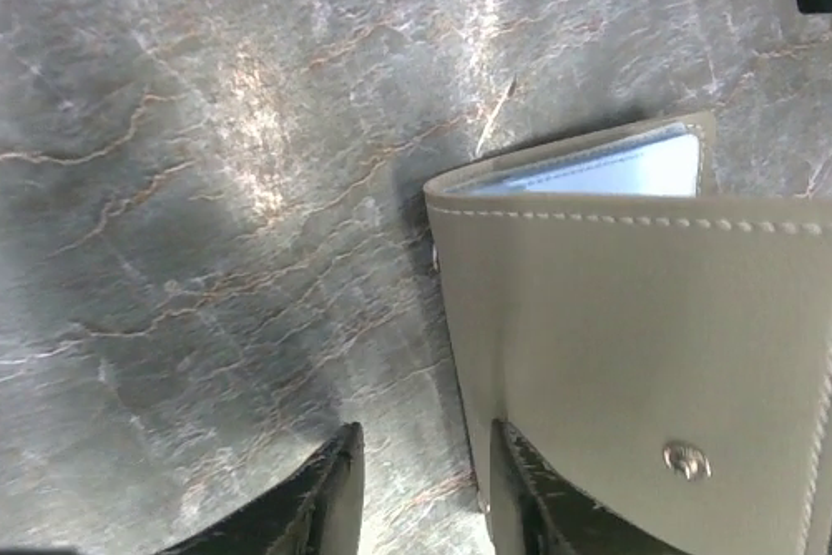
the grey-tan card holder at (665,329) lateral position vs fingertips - 42 millimetres to the right.
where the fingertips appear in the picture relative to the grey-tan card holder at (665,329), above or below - Below.
